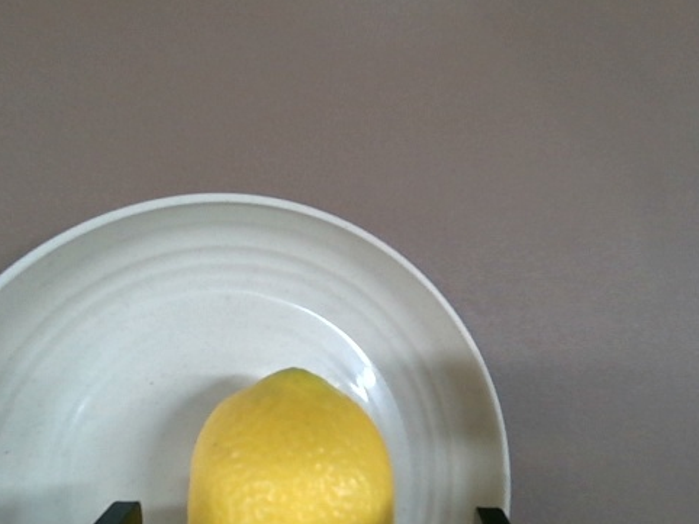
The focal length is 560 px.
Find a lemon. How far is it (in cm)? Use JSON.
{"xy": [292, 482], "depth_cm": 14.1}
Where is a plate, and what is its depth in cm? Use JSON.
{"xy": [60, 402], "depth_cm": 17.7}
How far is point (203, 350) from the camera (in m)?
0.197
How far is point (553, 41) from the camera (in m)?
0.266
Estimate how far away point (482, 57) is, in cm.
25.2
